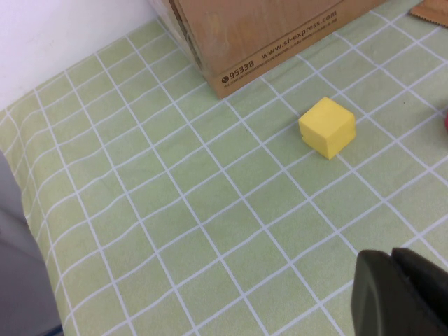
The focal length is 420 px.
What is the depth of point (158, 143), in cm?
47.5
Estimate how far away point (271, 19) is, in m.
0.42
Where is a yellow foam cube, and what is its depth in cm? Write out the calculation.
Location: (327, 125)
Opposite edges: (310, 109), (346, 145)
Size in the image = √((346 − 310)² + (145 − 109)²) = 51 px
Real size ≈ 4.9 cm
Distance = focal length × real size ÷ size in the image = 420 × 4.9 ÷ 51 = 40.4 cm
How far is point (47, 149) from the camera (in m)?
0.52
